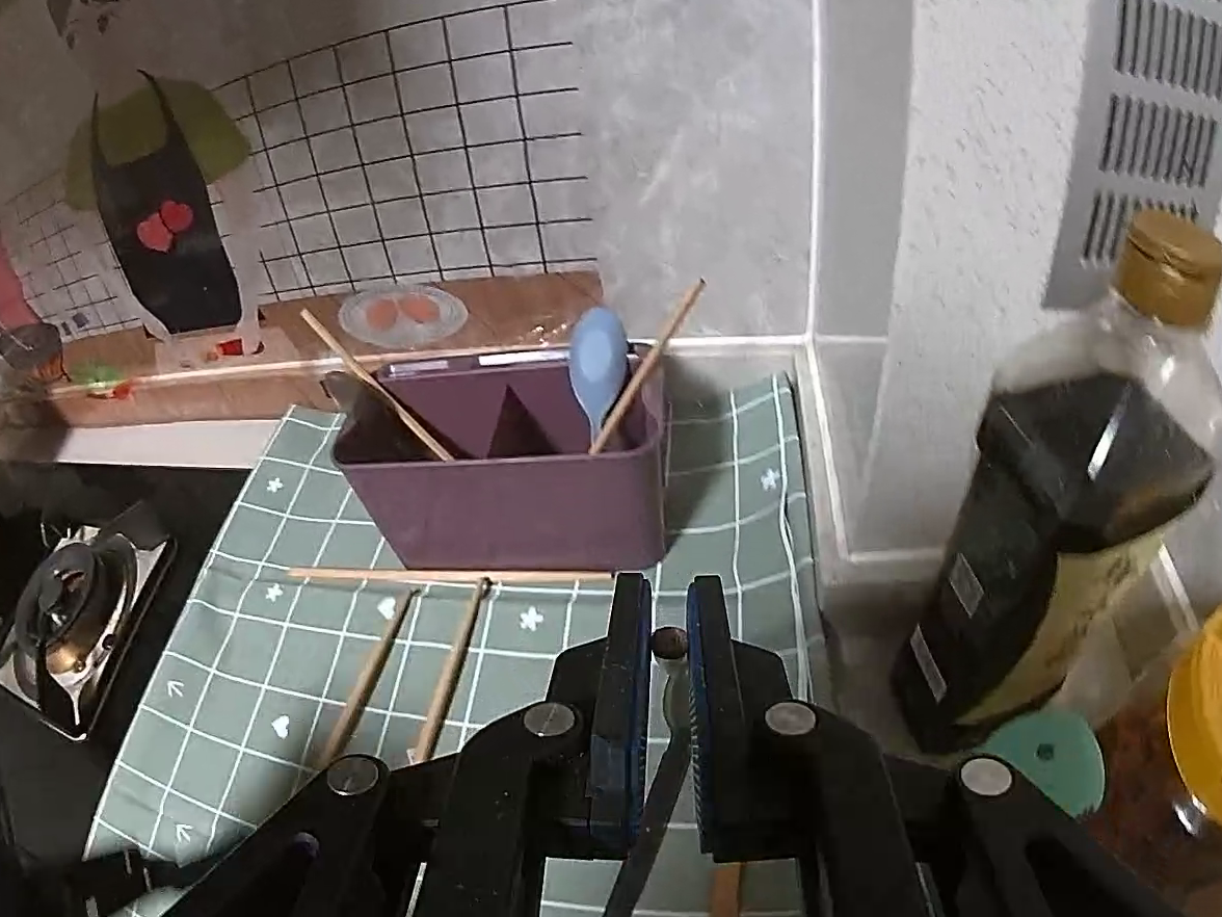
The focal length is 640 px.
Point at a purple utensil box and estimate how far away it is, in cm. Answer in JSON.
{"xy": [525, 498], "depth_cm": 33.9}
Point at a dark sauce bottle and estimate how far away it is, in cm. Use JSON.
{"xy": [1108, 409], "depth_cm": 15.0}
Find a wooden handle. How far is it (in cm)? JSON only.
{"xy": [357, 375], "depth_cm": 36.7}
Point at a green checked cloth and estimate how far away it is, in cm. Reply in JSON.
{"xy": [259, 666], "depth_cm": 33.8}
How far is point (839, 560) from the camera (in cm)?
32.0
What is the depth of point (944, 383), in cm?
24.1
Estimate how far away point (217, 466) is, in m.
0.49
